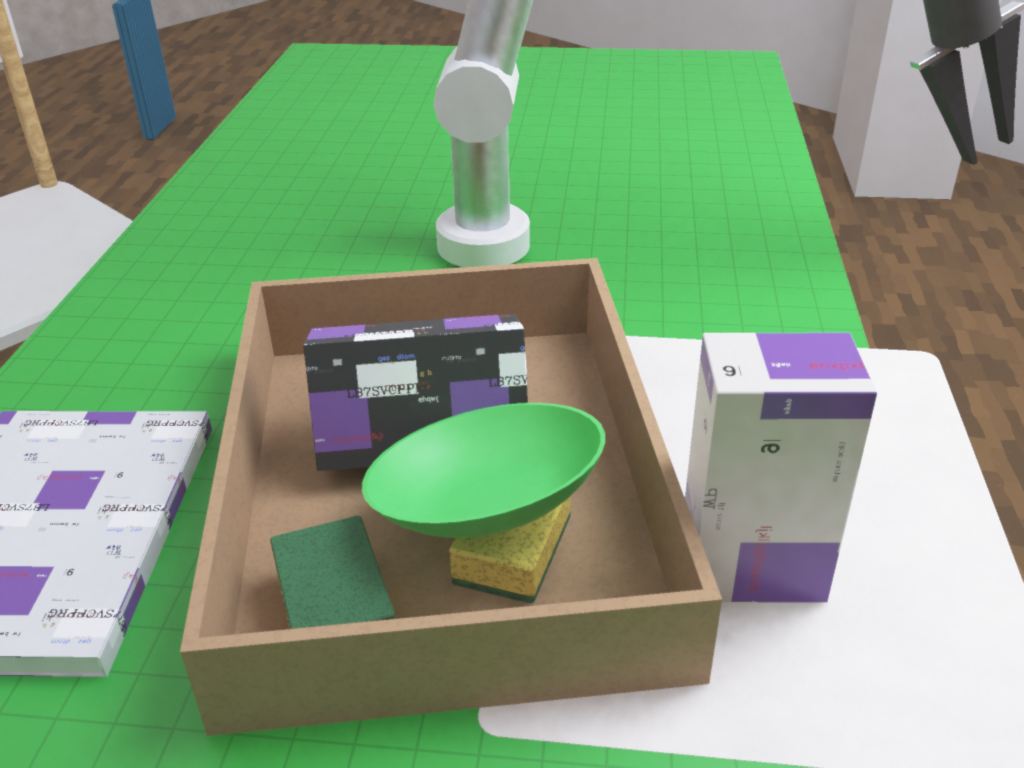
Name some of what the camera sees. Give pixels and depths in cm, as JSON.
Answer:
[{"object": "box", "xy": [776, 459], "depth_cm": 59.7}]

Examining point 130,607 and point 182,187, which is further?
point 182,187

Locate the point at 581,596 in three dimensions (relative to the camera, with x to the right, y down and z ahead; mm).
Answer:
(46, 140, 673)

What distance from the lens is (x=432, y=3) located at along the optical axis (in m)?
4.188

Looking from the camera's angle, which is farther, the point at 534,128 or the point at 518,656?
the point at 534,128

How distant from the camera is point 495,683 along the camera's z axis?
1.954ft

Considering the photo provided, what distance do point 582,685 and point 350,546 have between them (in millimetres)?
173

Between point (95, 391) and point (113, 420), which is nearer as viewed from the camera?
point (113, 420)

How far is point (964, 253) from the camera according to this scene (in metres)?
2.423

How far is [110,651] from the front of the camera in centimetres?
63.6

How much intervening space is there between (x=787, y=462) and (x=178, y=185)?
87.9 centimetres

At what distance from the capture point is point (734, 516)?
2.049 feet

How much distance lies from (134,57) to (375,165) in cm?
203.0

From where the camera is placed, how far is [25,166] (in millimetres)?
2938

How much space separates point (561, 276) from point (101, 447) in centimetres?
40.2

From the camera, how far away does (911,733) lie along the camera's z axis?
1.928 ft

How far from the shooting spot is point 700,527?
2.069 ft

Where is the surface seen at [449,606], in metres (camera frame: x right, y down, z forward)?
(-0.041, 0.146, 0.668)
